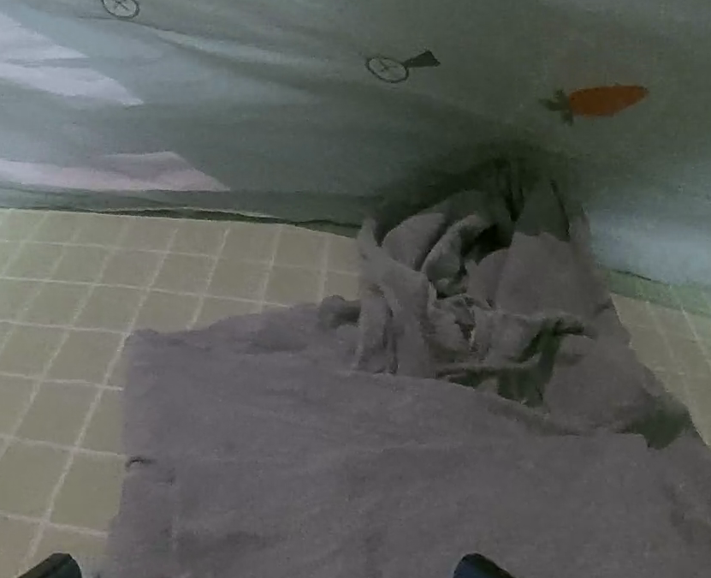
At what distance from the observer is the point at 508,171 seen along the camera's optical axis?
1.505ft

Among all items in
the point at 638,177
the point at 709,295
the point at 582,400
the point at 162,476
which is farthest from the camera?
the point at 709,295

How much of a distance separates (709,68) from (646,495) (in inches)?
10.23

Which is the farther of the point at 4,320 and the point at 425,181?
the point at 425,181

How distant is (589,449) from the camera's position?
1.027 ft

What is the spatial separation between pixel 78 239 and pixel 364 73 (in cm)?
23.9

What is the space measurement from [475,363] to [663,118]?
216mm

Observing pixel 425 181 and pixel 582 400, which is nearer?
pixel 582 400

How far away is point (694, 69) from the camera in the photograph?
34.3 centimetres

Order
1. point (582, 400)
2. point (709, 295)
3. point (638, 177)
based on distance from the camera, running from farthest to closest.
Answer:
point (709, 295)
point (638, 177)
point (582, 400)

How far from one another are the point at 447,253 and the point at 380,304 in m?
0.057

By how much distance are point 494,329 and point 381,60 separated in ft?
0.612

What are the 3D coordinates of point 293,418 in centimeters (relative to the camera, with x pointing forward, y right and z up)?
(31.2, -3.1, -6.4)

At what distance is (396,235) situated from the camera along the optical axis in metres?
0.437

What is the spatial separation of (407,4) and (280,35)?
86 millimetres

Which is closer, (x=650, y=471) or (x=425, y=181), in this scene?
(x=650, y=471)

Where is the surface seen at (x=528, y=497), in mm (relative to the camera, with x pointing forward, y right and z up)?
(290, 86, -98)

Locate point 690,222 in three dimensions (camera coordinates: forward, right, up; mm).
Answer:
(451, 264, 61)

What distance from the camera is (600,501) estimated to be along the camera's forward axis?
292 mm

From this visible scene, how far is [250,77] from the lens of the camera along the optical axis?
0.414 meters

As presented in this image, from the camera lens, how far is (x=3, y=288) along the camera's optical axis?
1.271ft

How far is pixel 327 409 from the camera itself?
0.317 meters

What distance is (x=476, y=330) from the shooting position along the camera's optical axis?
330mm
